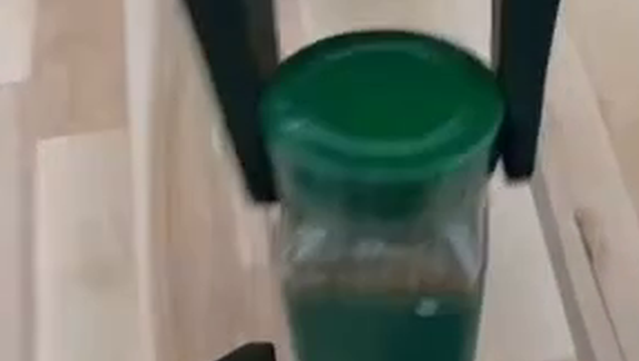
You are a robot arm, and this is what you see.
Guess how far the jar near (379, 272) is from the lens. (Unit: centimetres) 12.7
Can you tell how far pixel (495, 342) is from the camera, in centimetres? 29.3
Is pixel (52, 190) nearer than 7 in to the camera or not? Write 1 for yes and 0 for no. 0
